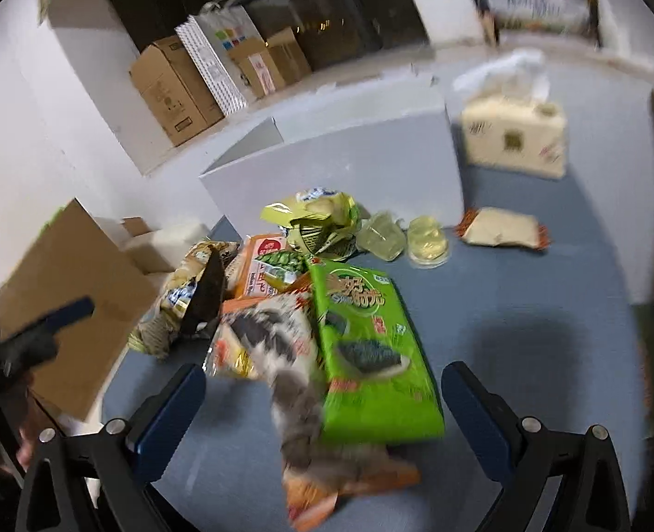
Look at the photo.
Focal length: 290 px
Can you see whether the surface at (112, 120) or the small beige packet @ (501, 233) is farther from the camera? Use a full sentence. In this photo, of the surface at (112, 120) and the small beige packet @ (501, 233), the more distant one is the surface at (112, 120).
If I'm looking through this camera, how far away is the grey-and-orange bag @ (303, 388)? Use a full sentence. The camera depth at the grey-and-orange bag @ (303, 388) is 0.142 metres.
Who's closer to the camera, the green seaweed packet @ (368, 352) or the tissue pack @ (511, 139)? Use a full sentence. Looking at the green seaweed packet @ (368, 352) and the tissue pack @ (511, 139), the camera sits closer to the green seaweed packet.
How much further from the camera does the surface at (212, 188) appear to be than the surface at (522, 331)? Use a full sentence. The front-to-back separation from the surface at (522, 331) back to the surface at (212, 188) is 0.158 metres.
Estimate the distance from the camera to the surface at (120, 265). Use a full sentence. The z-distance from the camera to the surface at (120, 265) is 0.773 metres.
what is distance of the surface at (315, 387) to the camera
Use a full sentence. The distance from the camera to the surface at (315, 387) is 0.144 metres.
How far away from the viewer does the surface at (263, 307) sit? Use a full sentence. The surface at (263, 307) sits 0.182 metres from the camera.
